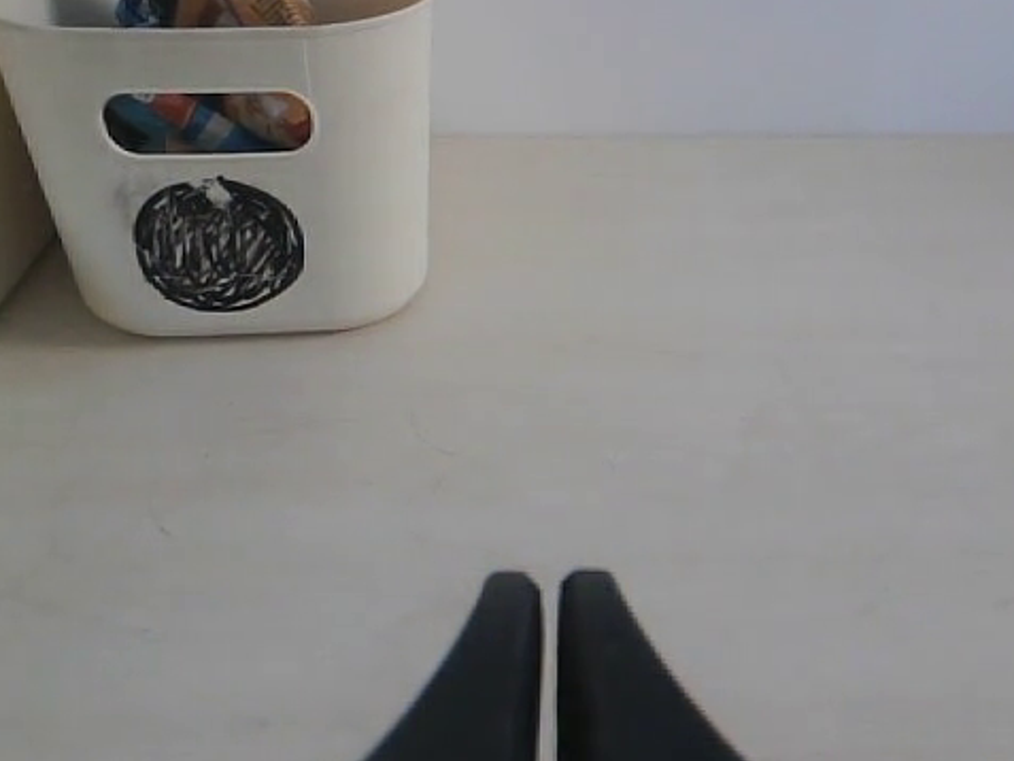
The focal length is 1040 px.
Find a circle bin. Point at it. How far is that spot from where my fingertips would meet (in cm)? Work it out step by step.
Where the fingertips would meet: pixel (562, 642), depth ≈ 12.0 cm
Circle bin: pixel (368, 154), depth ≈ 42.7 cm
Forward = object depth - fingertip depth = 42.7 - 12.0 = 30.7 cm
Right of the fingertips ≈ -8.0 cm
Down from the fingertips ≈ -11.8 cm
Total distance = √(forward² + right² + down²) = √(30.7² + (-8.0)² + (-11.8)²) = 33.8 cm
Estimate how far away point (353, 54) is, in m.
0.40
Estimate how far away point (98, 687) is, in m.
0.32
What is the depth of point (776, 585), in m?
0.36
